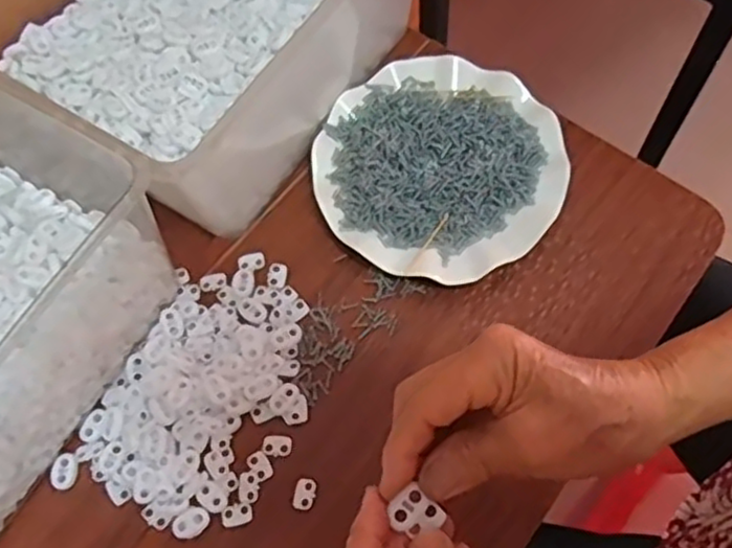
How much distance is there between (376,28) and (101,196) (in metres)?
0.255

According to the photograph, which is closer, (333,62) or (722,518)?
(722,518)

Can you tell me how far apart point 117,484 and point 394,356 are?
0.195 metres

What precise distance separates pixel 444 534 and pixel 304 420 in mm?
187

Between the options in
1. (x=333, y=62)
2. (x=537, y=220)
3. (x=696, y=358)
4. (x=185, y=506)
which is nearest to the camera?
(x=696, y=358)

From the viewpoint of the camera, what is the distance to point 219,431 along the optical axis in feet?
1.554

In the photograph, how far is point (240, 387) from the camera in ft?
1.567

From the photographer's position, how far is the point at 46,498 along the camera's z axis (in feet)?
1.545

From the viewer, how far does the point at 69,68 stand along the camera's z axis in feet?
1.922

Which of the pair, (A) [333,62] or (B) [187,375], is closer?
(B) [187,375]

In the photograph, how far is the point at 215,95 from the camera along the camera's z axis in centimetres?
54.7

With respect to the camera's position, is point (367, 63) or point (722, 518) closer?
point (722, 518)

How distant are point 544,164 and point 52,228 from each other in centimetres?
35.3

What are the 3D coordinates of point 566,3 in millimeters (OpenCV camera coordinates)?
(366, -496, 1280)

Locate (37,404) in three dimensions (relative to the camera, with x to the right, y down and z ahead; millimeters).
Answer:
(-196, 78, 439)

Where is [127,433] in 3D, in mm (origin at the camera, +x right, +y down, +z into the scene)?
(-155, 104, 474)

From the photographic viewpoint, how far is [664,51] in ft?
3.876

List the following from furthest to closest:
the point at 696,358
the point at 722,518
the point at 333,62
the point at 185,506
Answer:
the point at 333,62, the point at 185,506, the point at 722,518, the point at 696,358

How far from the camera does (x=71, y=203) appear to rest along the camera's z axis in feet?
1.700

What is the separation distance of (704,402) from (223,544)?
0.999ft

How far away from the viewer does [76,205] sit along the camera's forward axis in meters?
0.517

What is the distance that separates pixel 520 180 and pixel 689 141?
2108mm

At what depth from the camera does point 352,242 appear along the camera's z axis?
19.80 inches
